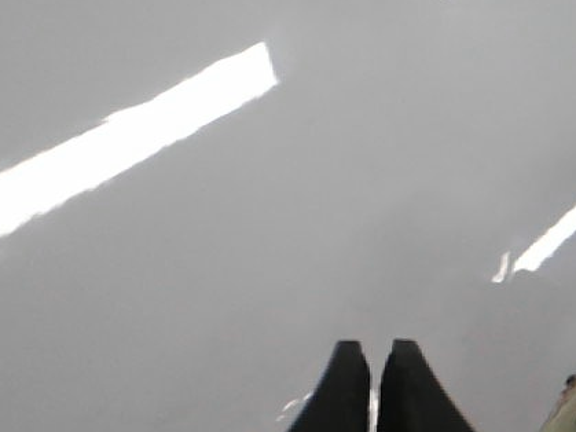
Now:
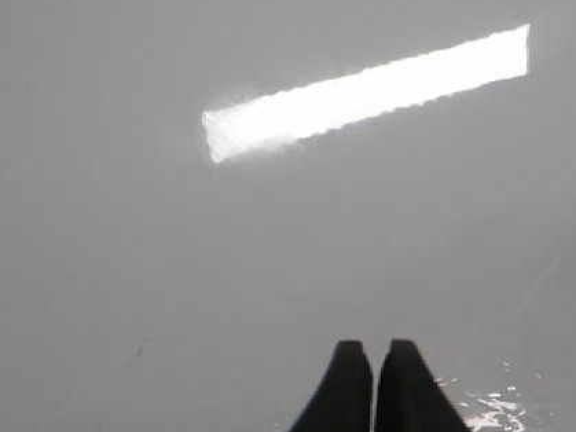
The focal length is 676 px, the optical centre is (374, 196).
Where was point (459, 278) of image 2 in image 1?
[167, 313]
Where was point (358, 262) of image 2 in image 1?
[51, 331]
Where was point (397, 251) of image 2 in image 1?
[94, 306]
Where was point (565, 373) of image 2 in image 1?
[291, 368]
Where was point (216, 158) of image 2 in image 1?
out of view
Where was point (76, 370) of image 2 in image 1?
out of view
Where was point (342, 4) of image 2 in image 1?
out of view
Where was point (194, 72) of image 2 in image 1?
out of view
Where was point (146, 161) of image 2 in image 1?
out of view
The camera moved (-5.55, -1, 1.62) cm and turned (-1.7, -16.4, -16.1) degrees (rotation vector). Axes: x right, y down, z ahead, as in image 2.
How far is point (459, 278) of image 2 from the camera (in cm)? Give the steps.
In image 1: (167, 313)
Lens distortion: small
Without the rotation = (167, 313) rotated by (1.7, 16.4, 16.1) degrees = (345, 255)
Disparity in x = 345 - 459 = -114 px
Pixels from centre = 345 - 374 = -29 px
Depth = (focal length · move right - pixels from centre · move ahead) / disparity = (676 · (-5.55) - (-29) · 1.62) / (-114) = (-3751.8 - (-46.98)) / (-114) = -3704.82 / (-114) = 32.5 cm
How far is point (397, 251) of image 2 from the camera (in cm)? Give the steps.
In image 1: (94, 306)
Lens distortion: small
Without the rotation = (94, 306) rotated by (1.7, 16.4, 16.1) degrees = (285, 228)
Disparity in x = 285 - 397 = -112 px
Pixels from centre = 285 - 374 = -89 px
Depth = (focal length · move right - pixels from centre · move ahead) / disparity = (676 · (-5.55) - (-89) · 1.62) / (-112) = (-3751.8 - (-144.18)) / (-112) = -3607.62 / (-112) = 32.2 cm
